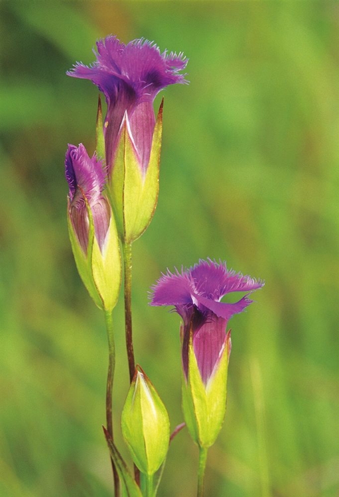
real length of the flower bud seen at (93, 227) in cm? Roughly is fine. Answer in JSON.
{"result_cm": 4}

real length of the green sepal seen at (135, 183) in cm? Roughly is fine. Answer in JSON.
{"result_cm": 4}

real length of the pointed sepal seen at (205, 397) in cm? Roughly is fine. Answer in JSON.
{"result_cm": 3}

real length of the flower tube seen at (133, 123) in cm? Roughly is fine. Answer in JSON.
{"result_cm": 5}

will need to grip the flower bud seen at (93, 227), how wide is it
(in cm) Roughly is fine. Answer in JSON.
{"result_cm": 1}

